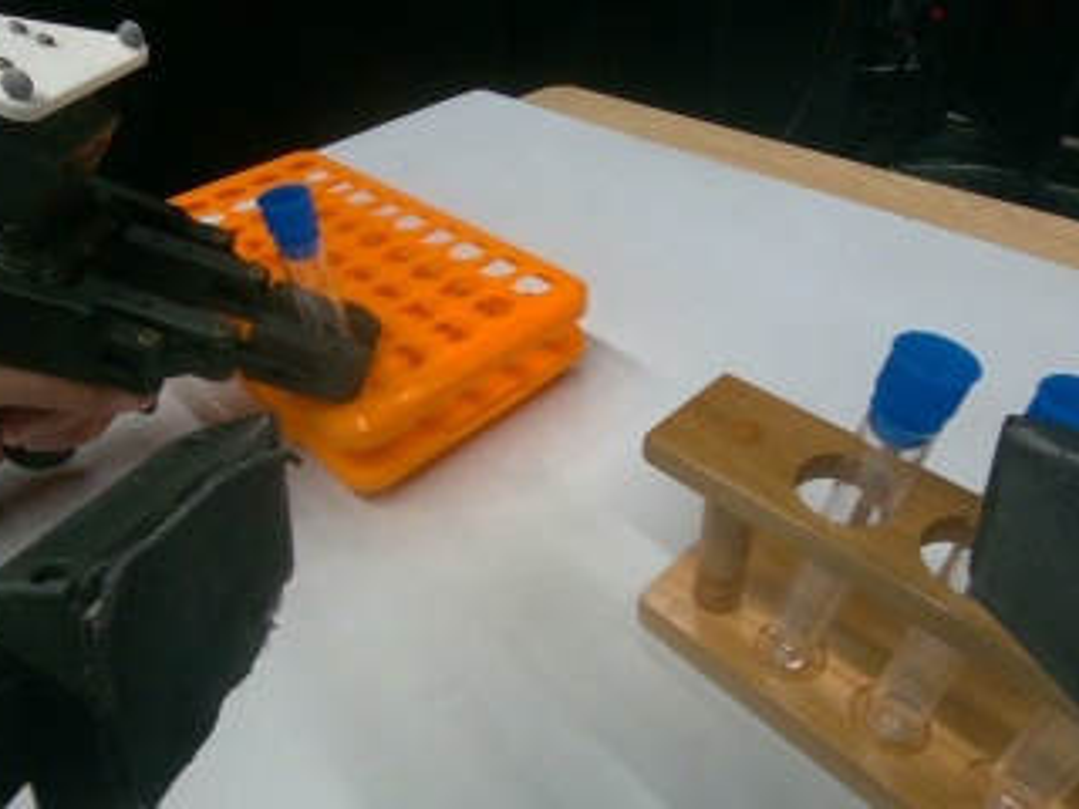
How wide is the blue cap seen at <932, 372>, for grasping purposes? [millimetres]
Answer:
15 millimetres
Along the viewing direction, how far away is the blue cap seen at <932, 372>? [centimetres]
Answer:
13.5 centimetres
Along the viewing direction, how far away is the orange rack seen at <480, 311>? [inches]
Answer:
11.9 inches
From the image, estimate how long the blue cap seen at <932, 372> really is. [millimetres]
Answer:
23 millimetres
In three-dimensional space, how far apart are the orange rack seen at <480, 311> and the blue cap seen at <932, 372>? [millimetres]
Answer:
198 millimetres
